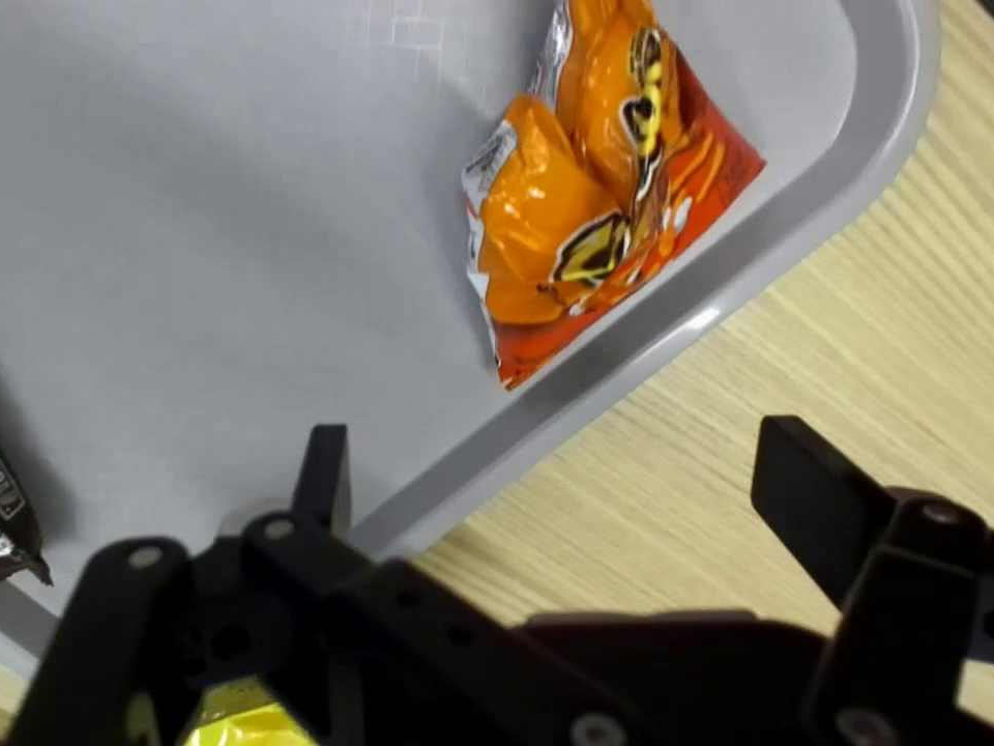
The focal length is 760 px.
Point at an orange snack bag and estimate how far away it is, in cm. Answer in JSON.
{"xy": [613, 164], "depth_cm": 22.2}
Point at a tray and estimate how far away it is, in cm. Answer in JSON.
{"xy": [148, 174], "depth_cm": 25.6}
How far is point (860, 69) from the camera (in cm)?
26.8
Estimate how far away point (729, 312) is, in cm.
28.0
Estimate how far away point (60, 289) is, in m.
0.266
